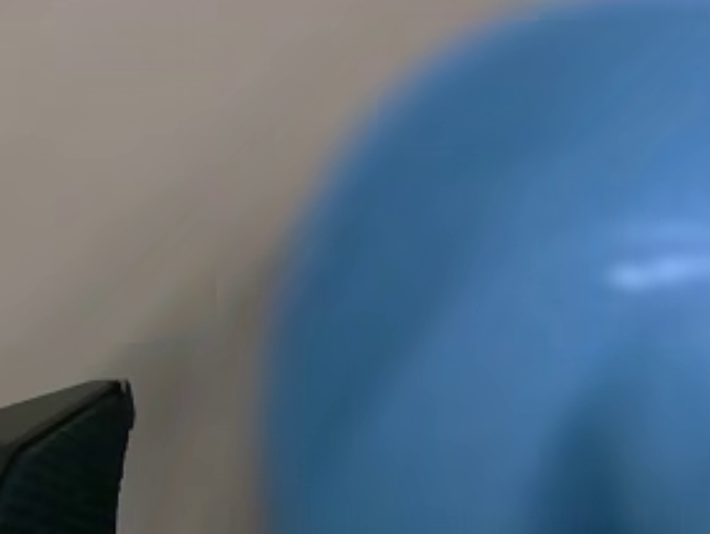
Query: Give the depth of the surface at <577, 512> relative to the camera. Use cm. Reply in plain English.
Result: It's roughly 14.1 cm from the lens.
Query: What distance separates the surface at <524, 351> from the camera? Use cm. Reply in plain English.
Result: The depth is 14.8 cm.
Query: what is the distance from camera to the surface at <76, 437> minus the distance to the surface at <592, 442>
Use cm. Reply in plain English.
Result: Something like -5.8 cm.
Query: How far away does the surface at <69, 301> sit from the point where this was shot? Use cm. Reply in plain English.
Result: 15.5 cm or so.
